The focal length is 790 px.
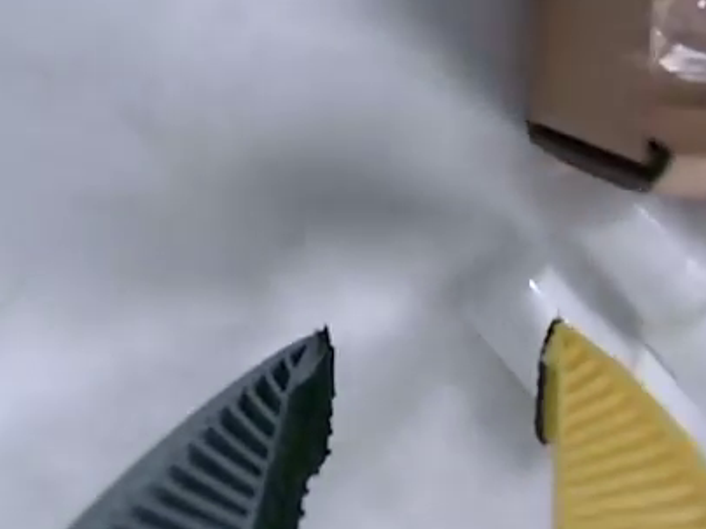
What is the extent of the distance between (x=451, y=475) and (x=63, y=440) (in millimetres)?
71

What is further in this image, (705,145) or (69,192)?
(69,192)

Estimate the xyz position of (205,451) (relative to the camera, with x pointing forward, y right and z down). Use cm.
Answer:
(10.0, -1.8, 2.3)

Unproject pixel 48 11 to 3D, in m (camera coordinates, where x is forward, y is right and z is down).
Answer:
(0.128, -0.049, -0.041)

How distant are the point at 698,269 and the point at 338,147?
2.80 inches

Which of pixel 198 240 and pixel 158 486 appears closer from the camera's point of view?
pixel 158 486

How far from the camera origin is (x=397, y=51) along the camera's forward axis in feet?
0.440

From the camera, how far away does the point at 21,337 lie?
14.0 cm

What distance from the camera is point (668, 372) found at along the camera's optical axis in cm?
15.4

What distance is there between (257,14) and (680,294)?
0.092m

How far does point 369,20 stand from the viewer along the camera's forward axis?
0.435 ft

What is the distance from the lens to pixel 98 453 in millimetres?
146

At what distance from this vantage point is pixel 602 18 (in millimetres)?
101

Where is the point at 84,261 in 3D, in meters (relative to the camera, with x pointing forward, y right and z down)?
(0.138, -0.046, -0.001)

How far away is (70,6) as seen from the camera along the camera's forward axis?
12.8 centimetres

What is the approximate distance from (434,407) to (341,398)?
1.8 centimetres

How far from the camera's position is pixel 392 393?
149 mm

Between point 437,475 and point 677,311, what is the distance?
55mm

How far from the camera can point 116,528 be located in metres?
0.089

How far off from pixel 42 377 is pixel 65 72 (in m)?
0.053

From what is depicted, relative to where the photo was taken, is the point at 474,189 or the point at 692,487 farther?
the point at 474,189
